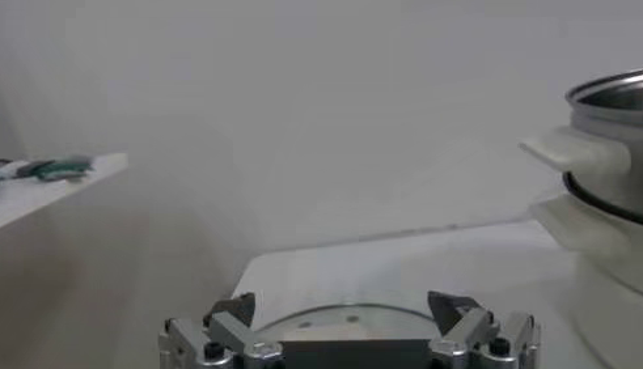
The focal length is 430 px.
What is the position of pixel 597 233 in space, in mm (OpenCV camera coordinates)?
(196, 35, 302)

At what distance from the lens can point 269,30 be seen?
1.989ft

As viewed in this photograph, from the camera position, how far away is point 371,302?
49.5 cm

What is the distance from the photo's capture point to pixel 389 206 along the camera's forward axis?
0.667 metres

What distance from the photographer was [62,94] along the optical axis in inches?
25.75

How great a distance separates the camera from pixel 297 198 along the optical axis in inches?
26.56

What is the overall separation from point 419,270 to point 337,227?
16.6 centimetres

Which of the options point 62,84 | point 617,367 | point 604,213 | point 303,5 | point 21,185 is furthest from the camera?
point 62,84

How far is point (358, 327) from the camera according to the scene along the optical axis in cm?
44.6

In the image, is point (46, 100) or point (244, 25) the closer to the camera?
point (244, 25)

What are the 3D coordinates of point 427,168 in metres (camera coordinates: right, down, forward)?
(0.159, -0.024, 0.646)

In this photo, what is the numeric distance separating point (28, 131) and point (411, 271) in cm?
62.4

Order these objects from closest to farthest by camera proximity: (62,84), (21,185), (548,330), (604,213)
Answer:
(604,213), (548,330), (21,185), (62,84)

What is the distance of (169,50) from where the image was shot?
623 millimetres

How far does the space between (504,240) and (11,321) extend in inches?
34.04

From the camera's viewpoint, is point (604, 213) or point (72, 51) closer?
point (604, 213)

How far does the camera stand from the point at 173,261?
28.34 inches

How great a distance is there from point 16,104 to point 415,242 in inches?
25.53

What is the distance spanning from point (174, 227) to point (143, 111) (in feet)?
0.619

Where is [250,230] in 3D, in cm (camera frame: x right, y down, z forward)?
(-11.5, 7.6, 69.6)

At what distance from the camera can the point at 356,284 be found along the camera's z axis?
1.808 ft

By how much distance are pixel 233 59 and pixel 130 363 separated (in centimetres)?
58.2

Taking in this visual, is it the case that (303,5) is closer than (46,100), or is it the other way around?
(303,5)
